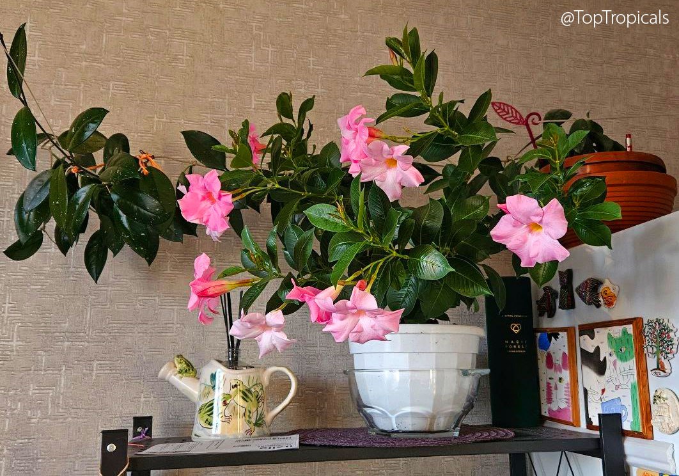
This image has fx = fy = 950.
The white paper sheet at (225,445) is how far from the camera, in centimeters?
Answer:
around 122 cm
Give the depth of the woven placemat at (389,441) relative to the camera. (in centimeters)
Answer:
around 122 cm
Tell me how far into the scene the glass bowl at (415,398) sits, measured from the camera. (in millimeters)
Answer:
around 1234 mm
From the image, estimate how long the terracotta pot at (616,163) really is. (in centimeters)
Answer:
around 17 cm
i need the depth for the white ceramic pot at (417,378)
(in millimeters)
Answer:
around 1234 mm
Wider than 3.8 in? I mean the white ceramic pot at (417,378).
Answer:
yep
